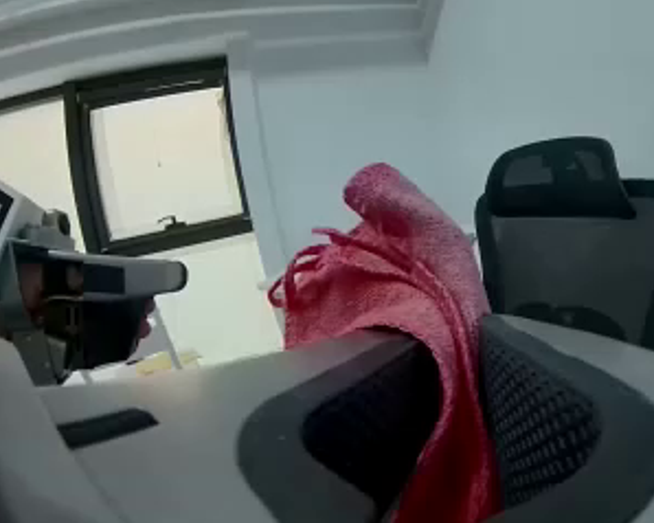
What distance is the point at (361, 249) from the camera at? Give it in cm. 13.0 centimeters.
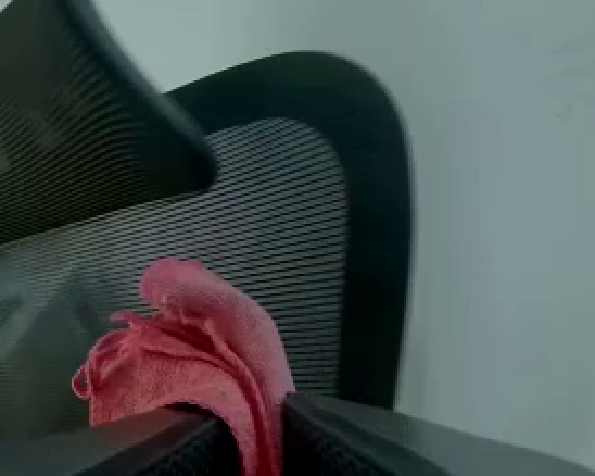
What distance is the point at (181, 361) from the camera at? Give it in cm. 11.2 centimeters.
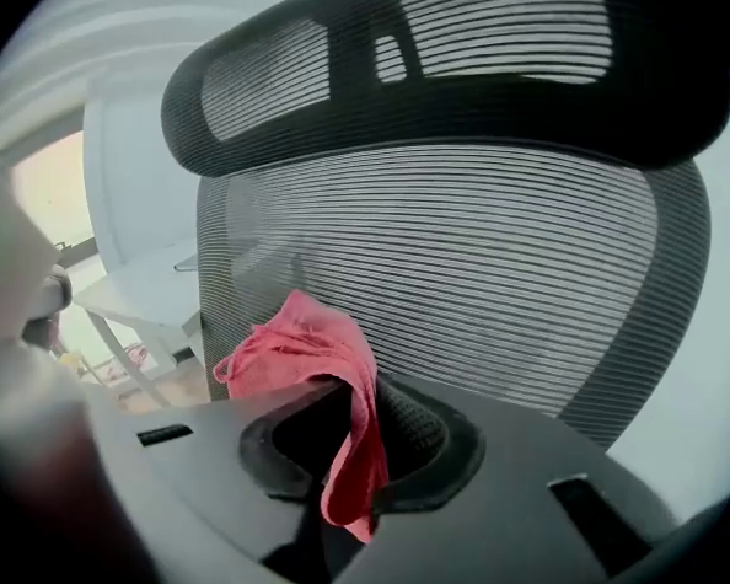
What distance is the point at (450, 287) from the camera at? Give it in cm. 9.9 centimeters.
